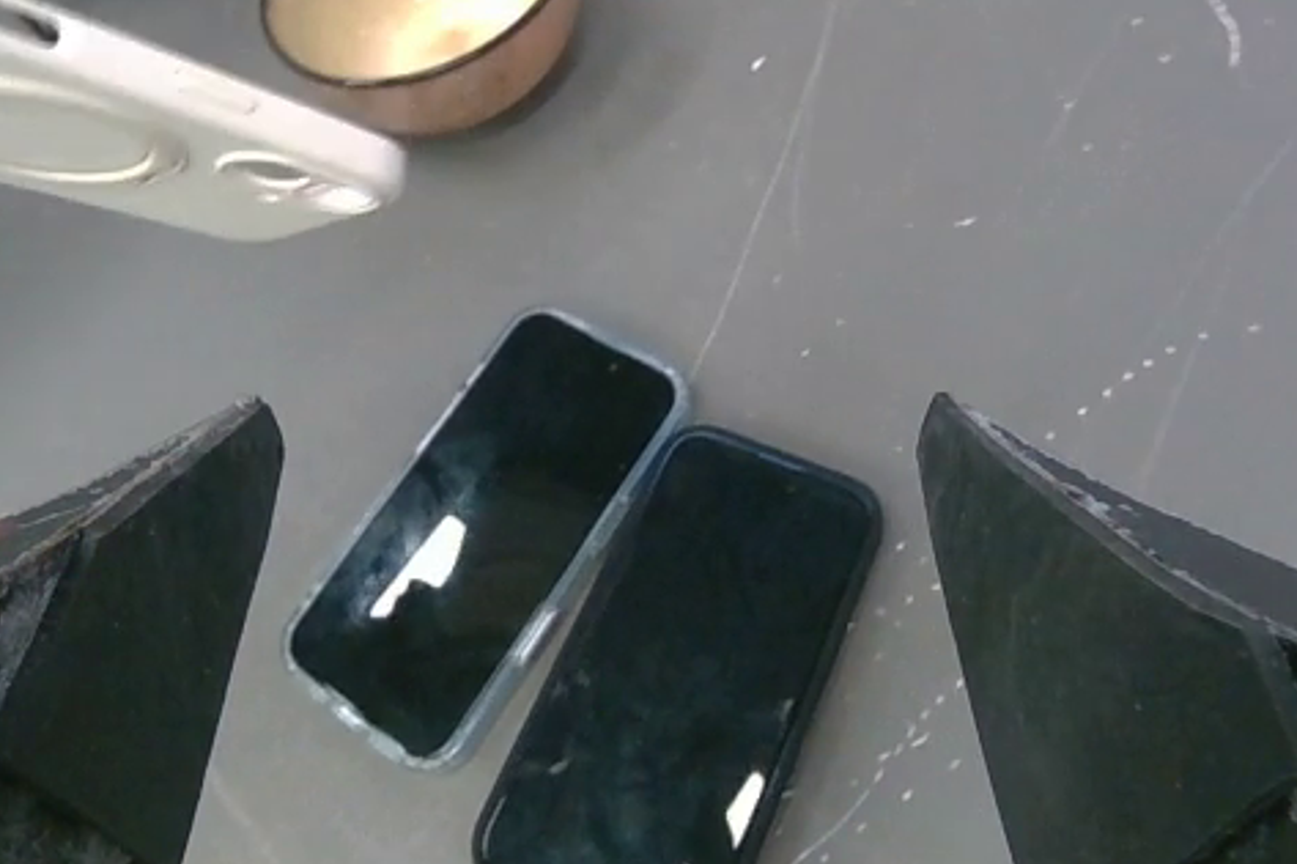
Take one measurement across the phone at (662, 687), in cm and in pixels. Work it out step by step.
Real span ≈ 7.4 cm
Edge pixels: (565, 647), (798, 744)
Apparent span = √((798 - 565)² + (744 - 647)²) = 252 px
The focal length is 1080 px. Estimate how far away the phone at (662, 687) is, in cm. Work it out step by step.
Distance = focal length × real span / apparent span = 1080 × 7.4 / 252 = 31.7 cm
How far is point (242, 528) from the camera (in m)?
0.136
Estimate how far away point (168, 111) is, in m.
0.219
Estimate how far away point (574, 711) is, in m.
0.316
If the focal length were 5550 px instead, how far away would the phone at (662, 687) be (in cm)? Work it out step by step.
Distance = focal length × real span / apparent span = 5550 × 7.4 / 252 = 163.0 cm
